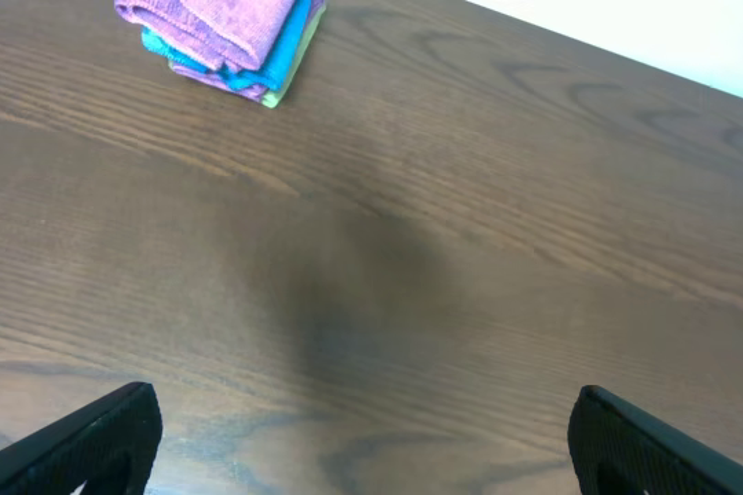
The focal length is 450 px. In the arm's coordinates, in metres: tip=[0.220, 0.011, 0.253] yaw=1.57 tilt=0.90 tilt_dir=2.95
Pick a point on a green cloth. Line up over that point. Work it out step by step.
Green cloth: at (273, 96)
Where the gripper would land: (272, 435)
Offset right in the image ~ -0.029 m
Offset up in the image ~ 0.304 m
Image right, in the arm's axes = (cos(yaw), sin(yaw)) = (cos(1.57), sin(1.57)) = (0.001, 1.000)
Image up, in the arm's axes = (-sin(yaw), cos(yaw)) = (-1.000, 0.001)
Move = offset right * image right + offset up * image up = -0.029 * (0.001, 1.000) + 0.304 * (-1.000, 0.001) = (-0.304, -0.029) m
New position = tip + move = (0.220, 0.011) + (-0.304, -0.029) = (-0.084, -0.018) m
Distance to move = sqrt((-0.304)**2 + (-0.029)**2) = 0.305 m
Lined up before the move (within 0.02 m)? 0.305 >= 0.02, so no
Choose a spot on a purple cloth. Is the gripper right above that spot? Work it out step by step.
Purple cloth: at (222, 32)
Where the gripper would land: (272, 435)
Offset right in the image ~ -0.071 m
Offset up in the image ~ 0.279 m
Image right, in the arm's axes = (cos(yaw), sin(yaw)) = (cos(1.57), sin(1.57)) = (0.001, 1.000)
Image up, in the arm's axes = (-sin(yaw), cos(yaw)) = (-1.000, 0.001)
Move = offset right * image right + offset up * image up = -0.071 * (0.001, 1.000) + 0.279 * (-1.000, 0.001) = (-0.279, -0.071) m
New position = tip + move = (0.220, 0.011) + (-0.279, -0.071) = (-0.059, -0.060) m
Distance to move = sqrt((-0.279)**2 + (-0.071)**2) = 0.288 m
Lined up (within 0.02 m)? 0.288 >= 0.02, so no
